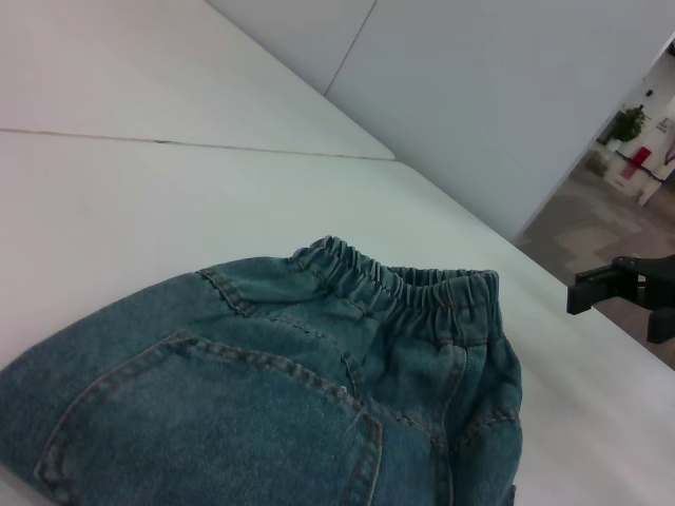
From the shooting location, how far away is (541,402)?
52.4cm

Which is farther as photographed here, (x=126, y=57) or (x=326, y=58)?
(x=326, y=58)

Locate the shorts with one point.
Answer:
(273,402)

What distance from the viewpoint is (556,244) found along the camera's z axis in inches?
149.92

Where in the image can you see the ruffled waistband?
(407, 290)

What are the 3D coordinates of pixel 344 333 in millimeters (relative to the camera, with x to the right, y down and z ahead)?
(9, 49, 402)

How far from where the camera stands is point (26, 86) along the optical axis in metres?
0.51

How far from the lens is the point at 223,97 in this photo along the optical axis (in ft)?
2.48

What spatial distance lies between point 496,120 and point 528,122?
4.6 centimetres

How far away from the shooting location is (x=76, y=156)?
458 mm

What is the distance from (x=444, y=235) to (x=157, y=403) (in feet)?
1.76

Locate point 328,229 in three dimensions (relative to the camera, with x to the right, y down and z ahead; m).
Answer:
(-0.002, -0.025, 0.593)

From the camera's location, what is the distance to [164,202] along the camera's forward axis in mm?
470

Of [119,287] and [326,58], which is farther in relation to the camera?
[326,58]

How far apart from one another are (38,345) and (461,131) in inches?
30.26

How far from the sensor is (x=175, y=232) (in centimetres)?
44.4

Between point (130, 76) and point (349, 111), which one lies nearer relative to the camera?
point (130, 76)

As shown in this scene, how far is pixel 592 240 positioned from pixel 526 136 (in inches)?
147.78

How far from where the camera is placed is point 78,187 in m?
0.42
